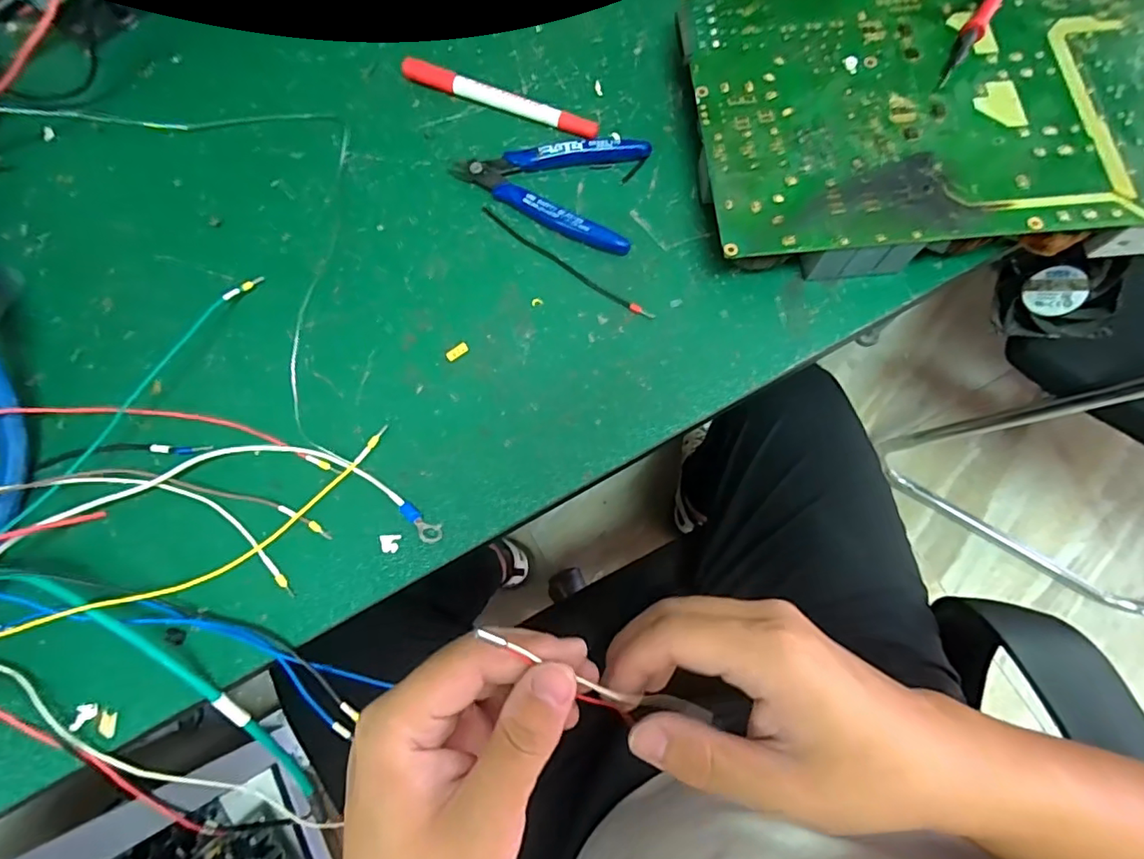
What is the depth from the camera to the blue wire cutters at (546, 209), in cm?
34.5
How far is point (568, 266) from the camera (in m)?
0.334
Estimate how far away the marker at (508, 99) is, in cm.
36.1
